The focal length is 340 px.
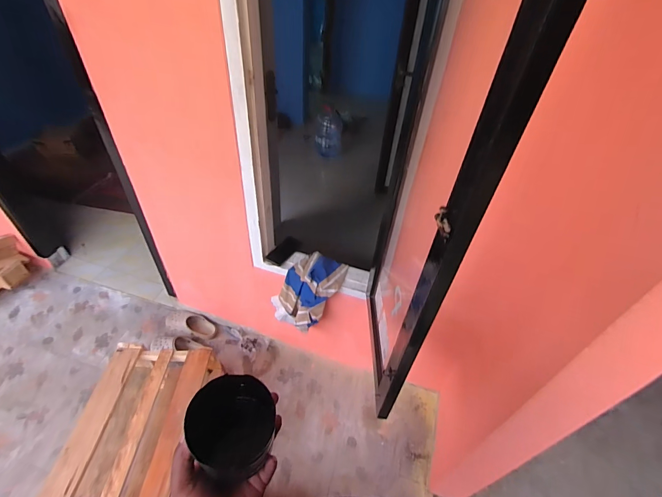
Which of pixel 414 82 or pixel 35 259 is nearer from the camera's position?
pixel 414 82

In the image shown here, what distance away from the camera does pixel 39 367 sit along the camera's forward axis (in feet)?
5.287

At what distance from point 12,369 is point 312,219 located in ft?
5.268

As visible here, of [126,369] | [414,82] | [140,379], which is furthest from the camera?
[140,379]

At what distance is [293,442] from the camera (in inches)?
55.01

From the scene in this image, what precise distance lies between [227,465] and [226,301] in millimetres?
1389

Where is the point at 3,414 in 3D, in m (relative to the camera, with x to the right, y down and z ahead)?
(-1.408, 0.714, 1.482)

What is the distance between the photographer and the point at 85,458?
100.4 centimetres

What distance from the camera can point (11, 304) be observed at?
181.9 centimetres

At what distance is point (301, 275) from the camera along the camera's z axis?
4.345ft

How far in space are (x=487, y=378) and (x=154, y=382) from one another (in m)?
1.133

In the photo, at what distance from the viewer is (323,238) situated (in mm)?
2010

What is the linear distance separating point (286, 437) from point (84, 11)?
61.93 inches

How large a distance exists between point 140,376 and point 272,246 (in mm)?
720

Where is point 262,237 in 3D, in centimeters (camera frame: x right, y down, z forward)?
(-25.7, -4.0, 127.7)

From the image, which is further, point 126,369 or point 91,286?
point 91,286

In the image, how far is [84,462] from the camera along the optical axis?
100.5 centimetres

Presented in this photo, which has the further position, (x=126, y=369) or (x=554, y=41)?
(x=126, y=369)

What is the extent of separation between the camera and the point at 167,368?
4.105 feet

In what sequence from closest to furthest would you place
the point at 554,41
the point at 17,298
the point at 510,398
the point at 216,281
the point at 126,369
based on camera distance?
the point at 554,41
the point at 510,398
the point at 126,369
the point at 216,281
the point at 17,298

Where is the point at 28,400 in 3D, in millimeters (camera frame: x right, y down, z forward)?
(-1330, 671, 1518)

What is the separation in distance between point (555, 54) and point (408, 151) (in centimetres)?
49.9

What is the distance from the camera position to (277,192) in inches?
83.92
